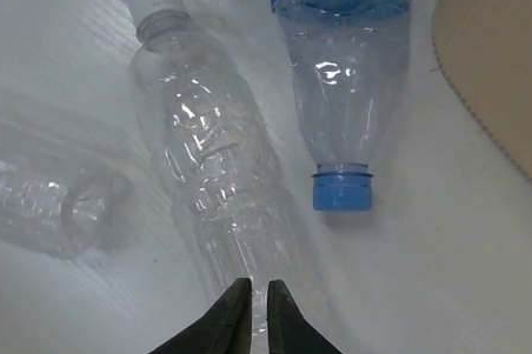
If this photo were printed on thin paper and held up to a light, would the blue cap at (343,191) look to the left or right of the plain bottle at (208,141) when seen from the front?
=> right
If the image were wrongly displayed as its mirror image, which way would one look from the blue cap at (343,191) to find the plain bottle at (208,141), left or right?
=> right
